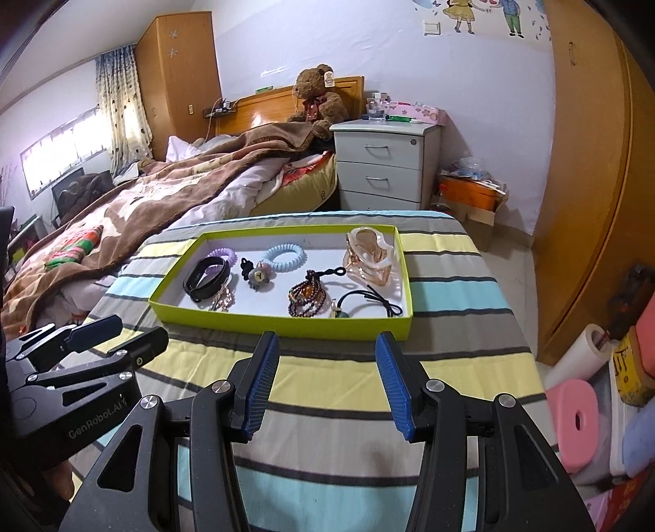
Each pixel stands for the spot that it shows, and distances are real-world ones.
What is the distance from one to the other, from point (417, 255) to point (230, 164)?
3.046ft

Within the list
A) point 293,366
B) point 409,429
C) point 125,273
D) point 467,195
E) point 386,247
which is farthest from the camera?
point 467,195

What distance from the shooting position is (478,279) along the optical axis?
10.22 inches

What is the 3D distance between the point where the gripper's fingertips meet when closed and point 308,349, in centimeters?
9.5

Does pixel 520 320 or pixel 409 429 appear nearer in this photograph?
pixel 409 429

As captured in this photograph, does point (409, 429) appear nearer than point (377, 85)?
Yes

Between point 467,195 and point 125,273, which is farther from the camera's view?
point 467,195

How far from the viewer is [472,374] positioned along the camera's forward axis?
0.572ft

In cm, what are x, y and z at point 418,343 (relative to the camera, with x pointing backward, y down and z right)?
(-20.8, 6.1, 8.3)

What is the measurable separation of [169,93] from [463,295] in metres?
2.42

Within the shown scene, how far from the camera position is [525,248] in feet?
3.60

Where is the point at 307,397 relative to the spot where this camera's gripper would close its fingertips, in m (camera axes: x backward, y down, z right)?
(-0.052, 0.059, -0.015)

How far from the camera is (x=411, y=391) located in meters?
0.07

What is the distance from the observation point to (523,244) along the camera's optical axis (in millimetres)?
1117

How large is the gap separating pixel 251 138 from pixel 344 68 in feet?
2.43

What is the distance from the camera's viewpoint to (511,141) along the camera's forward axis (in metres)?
0.89

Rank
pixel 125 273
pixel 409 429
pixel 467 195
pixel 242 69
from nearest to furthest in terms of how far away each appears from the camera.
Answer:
1. pixel 409 429
2. pixel 125 273
3. pixel 467 195
4. pixel 242 69

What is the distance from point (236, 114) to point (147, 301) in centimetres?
203.0

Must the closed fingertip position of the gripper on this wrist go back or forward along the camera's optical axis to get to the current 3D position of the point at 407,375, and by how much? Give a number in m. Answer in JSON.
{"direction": "back", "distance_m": 0.046}

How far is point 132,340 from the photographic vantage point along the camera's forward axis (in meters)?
0.12

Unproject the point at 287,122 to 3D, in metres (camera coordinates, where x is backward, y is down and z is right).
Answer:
(-1.095, -0.768, -0.195)

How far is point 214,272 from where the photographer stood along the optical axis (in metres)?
0.31

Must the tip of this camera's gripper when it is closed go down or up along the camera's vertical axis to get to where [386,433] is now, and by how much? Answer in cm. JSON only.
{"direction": "down", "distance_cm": 7.7}

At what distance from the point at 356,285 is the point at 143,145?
288.6 cm

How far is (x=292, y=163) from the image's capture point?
1024 millimetres

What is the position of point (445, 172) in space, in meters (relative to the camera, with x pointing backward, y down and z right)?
(-1.107, -0.524, 0.609)

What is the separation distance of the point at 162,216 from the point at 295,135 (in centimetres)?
76.1
